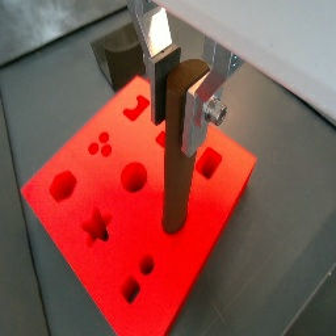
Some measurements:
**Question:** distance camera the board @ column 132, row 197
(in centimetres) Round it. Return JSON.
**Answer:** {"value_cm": 26}

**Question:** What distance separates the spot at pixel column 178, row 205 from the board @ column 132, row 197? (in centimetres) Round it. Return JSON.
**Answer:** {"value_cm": 8}

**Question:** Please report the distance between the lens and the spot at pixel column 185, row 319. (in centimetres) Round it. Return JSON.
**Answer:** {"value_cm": 24}

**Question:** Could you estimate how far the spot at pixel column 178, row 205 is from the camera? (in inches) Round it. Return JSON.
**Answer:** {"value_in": 8}

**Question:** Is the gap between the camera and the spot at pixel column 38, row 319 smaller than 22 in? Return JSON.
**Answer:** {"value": true}

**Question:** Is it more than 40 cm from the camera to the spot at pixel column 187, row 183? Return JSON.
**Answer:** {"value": false}

